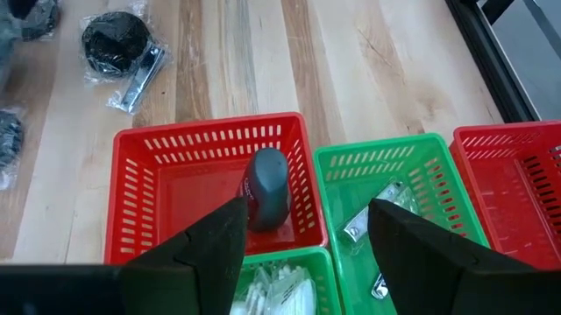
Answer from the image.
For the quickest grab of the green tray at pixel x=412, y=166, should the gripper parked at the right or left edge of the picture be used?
Right
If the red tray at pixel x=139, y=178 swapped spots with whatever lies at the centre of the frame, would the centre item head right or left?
Left
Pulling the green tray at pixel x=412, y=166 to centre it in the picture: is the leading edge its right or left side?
Left
